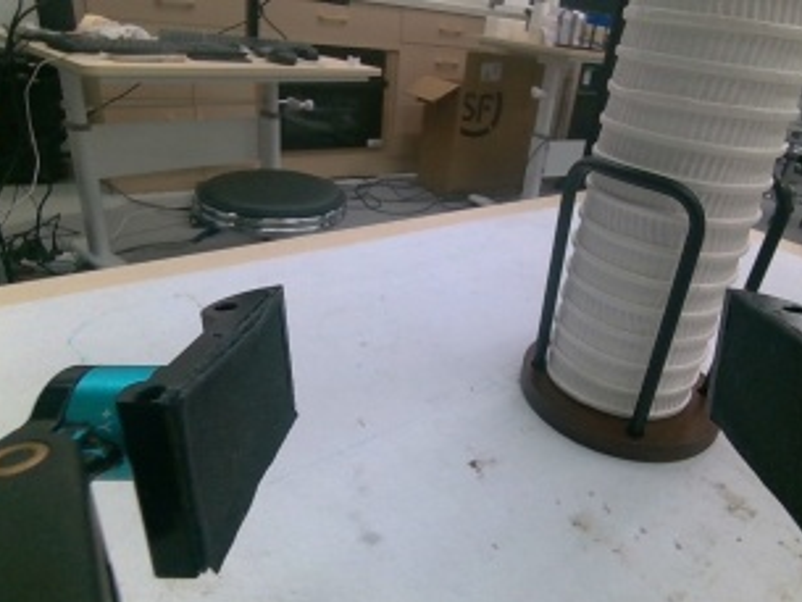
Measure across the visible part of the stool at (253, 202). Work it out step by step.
Real size ≈ 30.2 cm
Endpoints: (195, 202), (345, 202)
Size in pixels = 345 - 195 = 150 px
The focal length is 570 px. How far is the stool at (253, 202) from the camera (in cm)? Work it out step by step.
Distance = focal length * real size / size in pixels = 570 * 30.2 / 150 = 114.8 cm
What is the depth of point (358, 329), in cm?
34.6
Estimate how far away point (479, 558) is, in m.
0.21
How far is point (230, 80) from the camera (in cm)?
130.2
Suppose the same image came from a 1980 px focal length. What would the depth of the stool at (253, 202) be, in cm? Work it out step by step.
Distance = focal length * real size / size in pixels = 1980 * 30.2 / 150 = 398.6 cm
